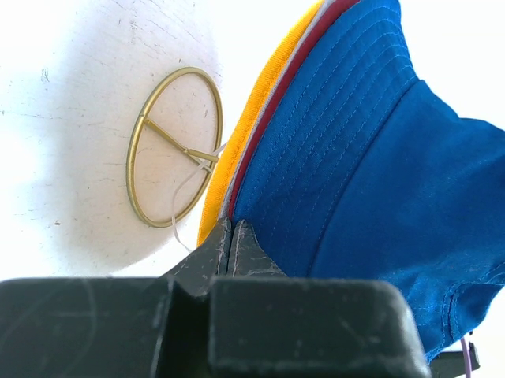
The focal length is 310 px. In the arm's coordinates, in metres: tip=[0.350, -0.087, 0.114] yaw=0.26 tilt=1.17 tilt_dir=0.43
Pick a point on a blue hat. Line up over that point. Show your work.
Blue hat: at (367, 183)
Spot straight below the gripper: (235, 226)
Offset right in the picture ~ 0.051 m
Offset up in the picture ~ 0.006 m
Picture right, in the arm's axes = (cos(yaw), sin(yaw)) = (cos(0.26), sin(0.26)) = (0.966, 0.257)
Picture up, in the arm's axes = (-sin(yaw), cos(yaw)) = (-0.257, 0.966)
Move = offset right * picture right + offset up * picture up = 0.051 * (0.966, 0.257) + 0.006 * (-0.257, 0.966) = (0.048, 0.019) m
New position = tip + move = (0.350, -0.087) + (0.048, 0.019) = (0.398, -0.068) m
Length of the move = sqrt(0.048**2 + 0.019**2) = 0.052 m
Lined up before the move (within 0.02 m)? 0.052 >= 0.02, so no
